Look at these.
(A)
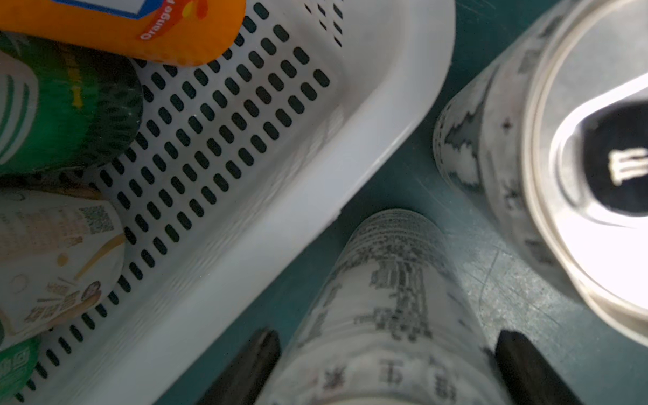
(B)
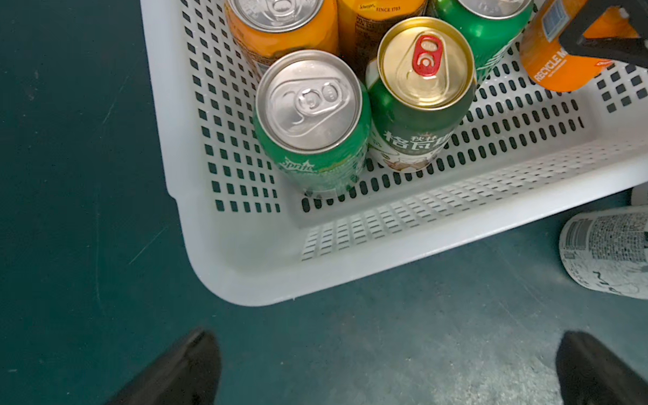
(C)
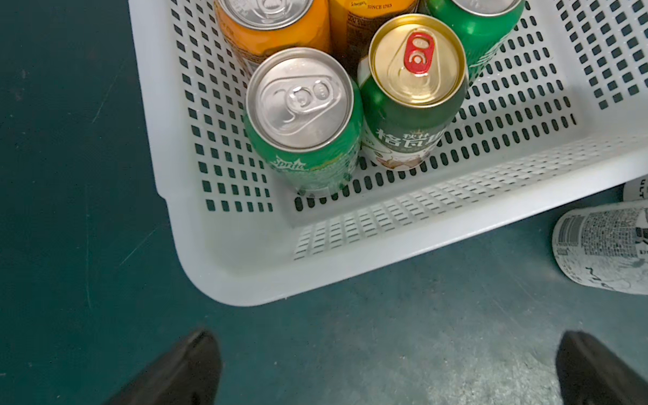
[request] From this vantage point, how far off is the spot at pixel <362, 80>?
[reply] roughly 194 millimeters
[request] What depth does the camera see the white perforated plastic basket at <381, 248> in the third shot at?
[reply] roughly 188 millimeters
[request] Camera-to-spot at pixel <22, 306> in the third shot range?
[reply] roughly 314 millimeters
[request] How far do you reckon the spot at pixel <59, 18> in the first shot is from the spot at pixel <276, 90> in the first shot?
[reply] roughly 94 millimeters
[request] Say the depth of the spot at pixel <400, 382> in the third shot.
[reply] roughly 282 millimeters
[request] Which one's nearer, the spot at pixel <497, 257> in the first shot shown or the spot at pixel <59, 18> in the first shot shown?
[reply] the spot at pixel <59, 18> in the first shot shown
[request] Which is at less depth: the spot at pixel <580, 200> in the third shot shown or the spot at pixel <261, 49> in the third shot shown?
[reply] the spot at pixel <261, 49> in the third shot shown
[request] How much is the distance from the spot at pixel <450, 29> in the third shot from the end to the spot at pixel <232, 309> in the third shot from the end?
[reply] roughly 87 millimeters
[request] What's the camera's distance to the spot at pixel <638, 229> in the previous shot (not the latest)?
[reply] roughly 186 millimeters
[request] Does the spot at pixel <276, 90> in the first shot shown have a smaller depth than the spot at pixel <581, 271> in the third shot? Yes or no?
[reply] yes
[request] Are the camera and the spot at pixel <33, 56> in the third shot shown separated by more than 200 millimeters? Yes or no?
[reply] yes
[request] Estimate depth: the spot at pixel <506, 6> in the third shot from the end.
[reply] roughly 165 millimeters
